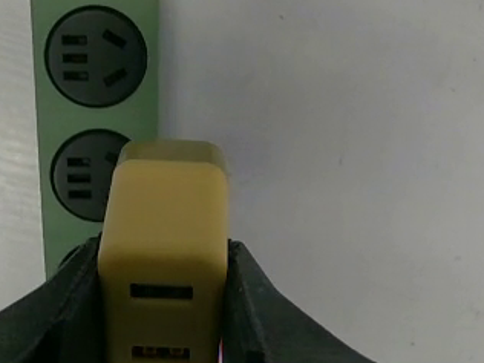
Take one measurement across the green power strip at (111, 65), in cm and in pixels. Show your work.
Real size ≈ 4.4 cm
Edges: (34, 67), (156, 64)
Size in the image = √((156 − 34)² + (67 − 64)²) = 122 px
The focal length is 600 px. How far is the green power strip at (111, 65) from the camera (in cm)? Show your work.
Depth = focal length × real size / size in the image = 600 × 4.4 / 122 = 21.6 cm
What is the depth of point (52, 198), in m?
0.230
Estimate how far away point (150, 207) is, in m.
0.131
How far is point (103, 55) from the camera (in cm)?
21.6
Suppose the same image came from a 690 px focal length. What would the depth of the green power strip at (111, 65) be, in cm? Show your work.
Depth = focal length × real size / size in the image = 690 × 4.4 / 122 = 24.9 cm
